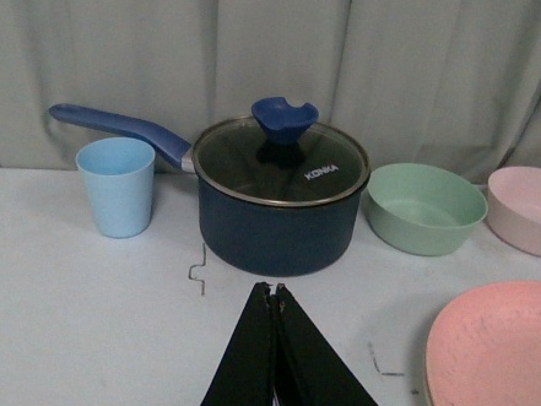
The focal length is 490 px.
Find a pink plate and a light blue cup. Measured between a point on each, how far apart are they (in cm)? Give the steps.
Pink plate: at (517, 351), depth: about 38.0 cm
Light blue cup: at (115, 164), depth: about 51.8 cm
Gap in the image plane: about 37.4 cm
Depth gap = 51.8 - 38.0 = 13.8 cm
Straight-line distance = sqrt(gap in the image plane^2 + depth gap^2) = sqrt(37.4^2 + 13.8^2) = 39.9 cm
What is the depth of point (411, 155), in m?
0.572
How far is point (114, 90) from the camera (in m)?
0.526
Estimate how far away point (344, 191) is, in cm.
42.9
